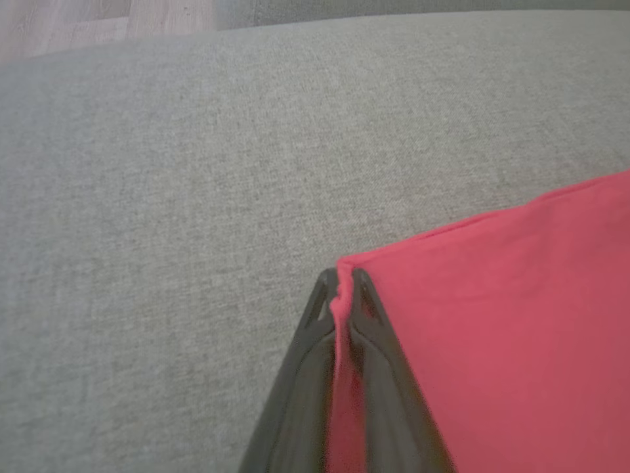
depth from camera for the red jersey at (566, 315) Estimated at 95mm.
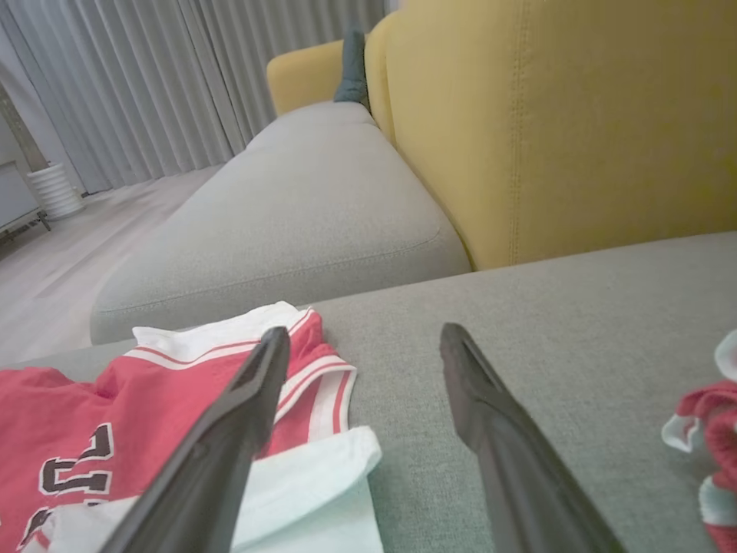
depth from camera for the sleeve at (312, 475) Estimated at 155mm.
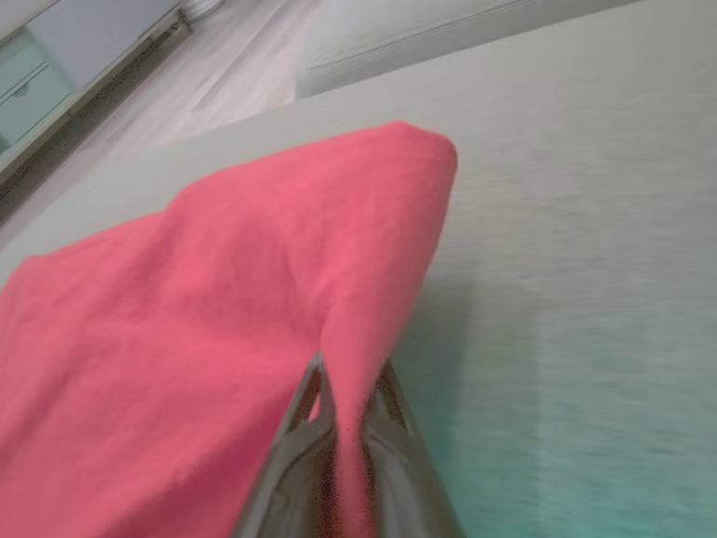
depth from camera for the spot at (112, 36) Estimated at 2377mm.
